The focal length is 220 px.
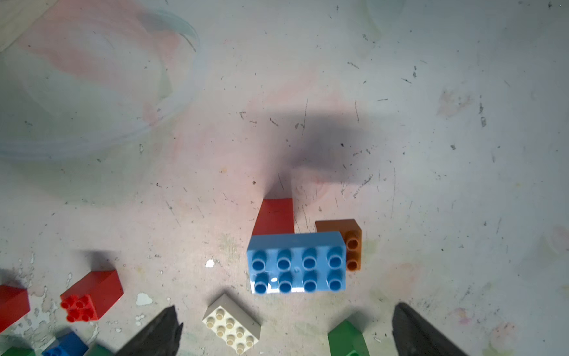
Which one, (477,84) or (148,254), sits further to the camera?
(148,254)

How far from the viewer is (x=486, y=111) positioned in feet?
0.701

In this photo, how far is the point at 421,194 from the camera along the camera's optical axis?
0.232 m

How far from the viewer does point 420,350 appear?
7.3 centimetres

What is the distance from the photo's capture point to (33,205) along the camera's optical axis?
24.2cm

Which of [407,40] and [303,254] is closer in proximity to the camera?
[303,254]

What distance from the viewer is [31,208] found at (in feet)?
0.795

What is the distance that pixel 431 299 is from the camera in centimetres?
26.0

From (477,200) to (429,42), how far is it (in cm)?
15.6

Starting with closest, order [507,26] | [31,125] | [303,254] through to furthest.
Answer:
1. [303,254]
2. [507,26]
3. [31,125]

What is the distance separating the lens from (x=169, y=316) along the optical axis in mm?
84

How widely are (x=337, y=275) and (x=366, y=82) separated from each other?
163 mm

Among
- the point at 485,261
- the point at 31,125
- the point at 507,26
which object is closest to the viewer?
the point at 507,26

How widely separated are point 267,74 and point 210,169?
0.105 meters

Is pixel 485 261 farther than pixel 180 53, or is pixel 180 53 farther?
pixel 485 261

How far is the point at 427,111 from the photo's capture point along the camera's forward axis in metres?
0.214

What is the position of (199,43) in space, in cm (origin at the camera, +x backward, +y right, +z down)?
(-20.5, -7.9, -11.5)

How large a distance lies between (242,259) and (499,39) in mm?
315

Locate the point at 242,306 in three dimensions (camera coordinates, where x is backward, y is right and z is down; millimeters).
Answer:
(-265, -52, 149)

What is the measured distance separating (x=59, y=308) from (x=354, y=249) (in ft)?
1.237

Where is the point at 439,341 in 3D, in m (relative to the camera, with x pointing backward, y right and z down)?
(-0.070, 0.050, 0.050)

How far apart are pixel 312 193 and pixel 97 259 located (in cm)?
26.5

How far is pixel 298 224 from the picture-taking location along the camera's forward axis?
24.0 cm
